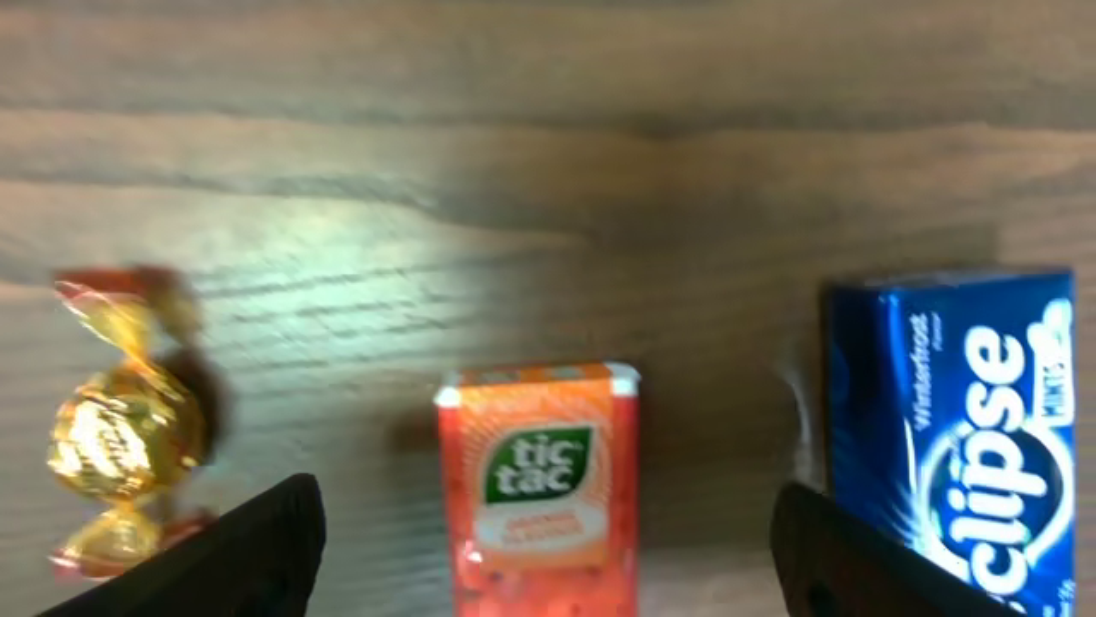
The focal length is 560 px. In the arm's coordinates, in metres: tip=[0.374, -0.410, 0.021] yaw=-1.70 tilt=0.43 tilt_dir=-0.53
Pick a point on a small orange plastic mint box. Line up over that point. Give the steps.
Small orange plastic mint box: at (536, 480)
Where the gripper would land: (531, 493)
Error right in the image ≈ 0.001 m
Error up in the image ≈ 0.002 m
Image right, in the arm's axes = (cos(yaw), sin(yaw)) = (cos(-1.70), sin(-1.70)) = (-0.129, -0.992)
Image up, in the arm's axes = (-sin(yaw), cos(yaw)) = (0.992, -0.129)
Move = error right × image right + error up × image up = 0.001 × (-0.129, -0.992) + 0.002 × (0.992, -0.129) = (0.002, -0.001) m
New position = tip + move = (0.374, -0.410) + (0.002, -0.001) = (0.376, -0.411) m
Length of the move = √(0.002² + (-0.001)²) = 0.002 m
Lined up before the move (within 0.02 m)? 0.002 < 0.02, so yes
